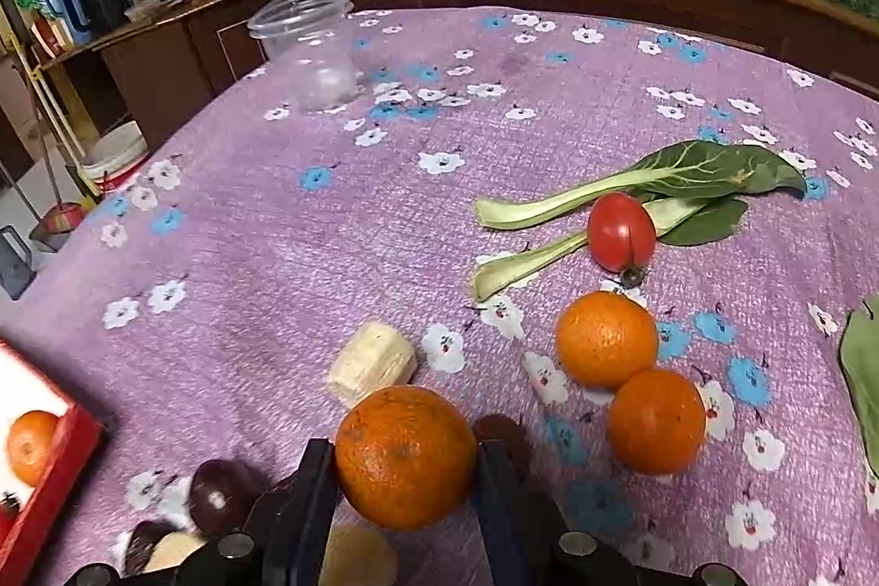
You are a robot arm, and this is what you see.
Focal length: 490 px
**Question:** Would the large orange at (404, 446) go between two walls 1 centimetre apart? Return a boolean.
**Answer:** False

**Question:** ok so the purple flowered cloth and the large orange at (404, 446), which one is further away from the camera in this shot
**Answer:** The purple flowered cloth

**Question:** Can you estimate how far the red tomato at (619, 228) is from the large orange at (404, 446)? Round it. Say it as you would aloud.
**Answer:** Thirteen centimetres

